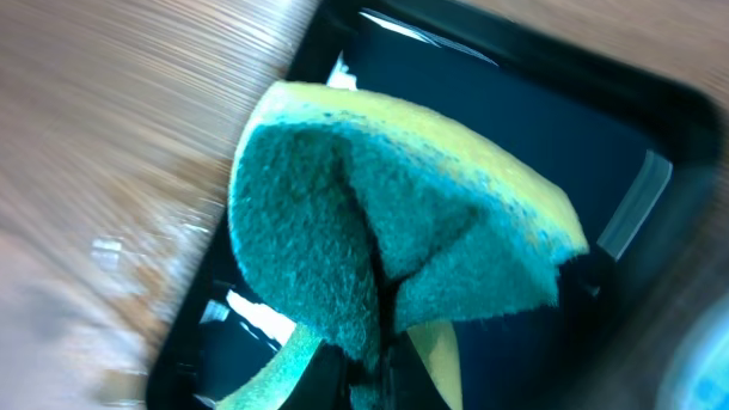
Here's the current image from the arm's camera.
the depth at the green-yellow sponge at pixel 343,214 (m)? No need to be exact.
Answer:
0.08 m
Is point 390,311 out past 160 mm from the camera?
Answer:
no
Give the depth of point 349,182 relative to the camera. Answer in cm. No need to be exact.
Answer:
7 cm
